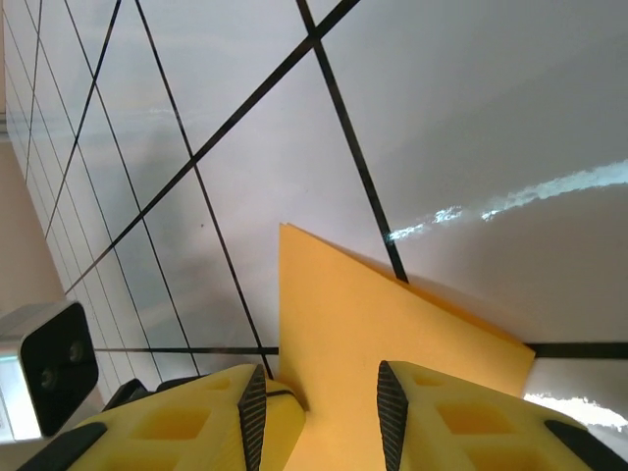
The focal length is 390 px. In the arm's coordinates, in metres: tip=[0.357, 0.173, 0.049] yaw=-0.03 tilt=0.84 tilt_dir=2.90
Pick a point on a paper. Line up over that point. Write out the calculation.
Paper: at (373, 324)
Where the gripper would land: (413, 326)
Gap right in the image ≈ -0.016 m
Gap up in the image ≈ -0.005 m
Image right, in the arm's axes = (cos(yaw), sin(yaw)) = (cos(-0.03), sin(-0.03)) = (1.000, -0.030)
Image up, in the arm's axes = (-sin(yaw), cos(yaw)) = (0.030, 1.000)
Move = gap right · image right + gap up · image up = -0.016 · (1.000, -0.030) + (-0.005) · (0.030, 1.000) = (-0.016, -0.005) m
New position = tip + move = (0.357, 0.173) + (-0.016, -0.005) = (0.341, 0.168) m
Distance to move = √((-0.016)² + (-0.005)²) = 0.017 m
Lined up before moving (within 0.02 m)? 0.017 < 0.02, so yes
